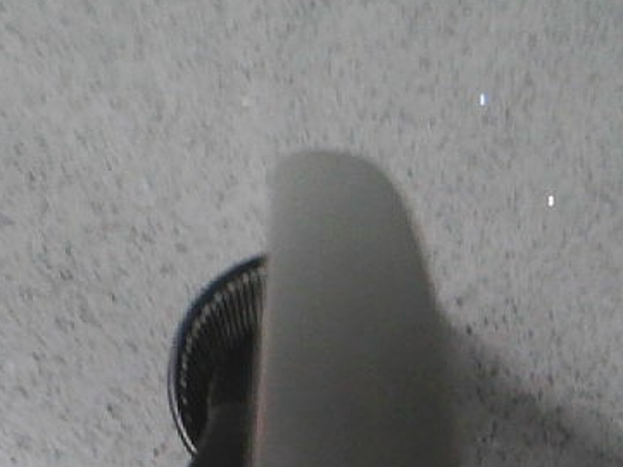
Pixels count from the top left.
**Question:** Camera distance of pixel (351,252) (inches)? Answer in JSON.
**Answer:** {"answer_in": 4}

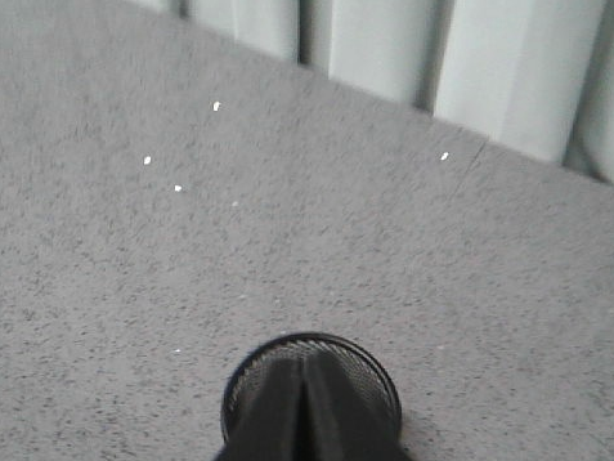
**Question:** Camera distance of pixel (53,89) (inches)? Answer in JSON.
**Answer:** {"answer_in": 24}

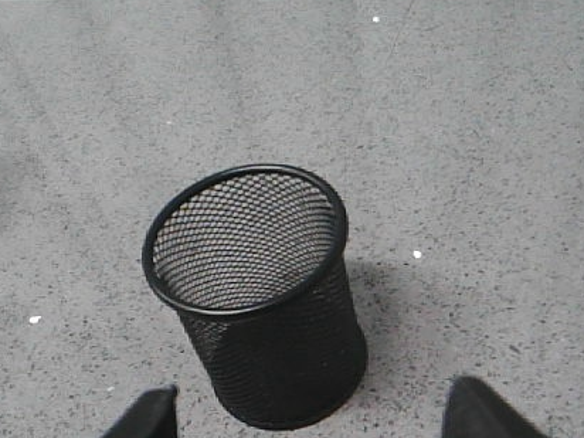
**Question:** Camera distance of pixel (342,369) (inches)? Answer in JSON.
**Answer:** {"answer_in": 13}

